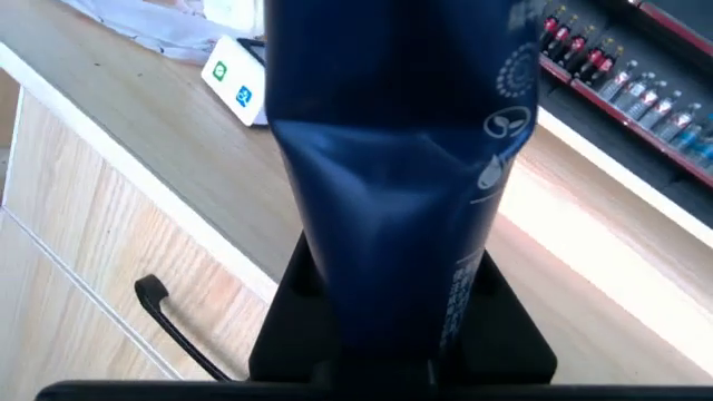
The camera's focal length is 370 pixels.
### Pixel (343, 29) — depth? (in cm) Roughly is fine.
5

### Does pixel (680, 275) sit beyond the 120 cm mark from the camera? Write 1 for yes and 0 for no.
0

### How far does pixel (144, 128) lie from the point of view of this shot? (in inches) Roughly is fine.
11

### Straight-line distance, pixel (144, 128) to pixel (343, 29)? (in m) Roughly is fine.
0.28

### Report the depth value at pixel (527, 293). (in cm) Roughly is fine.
44

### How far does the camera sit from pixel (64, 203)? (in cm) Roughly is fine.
27

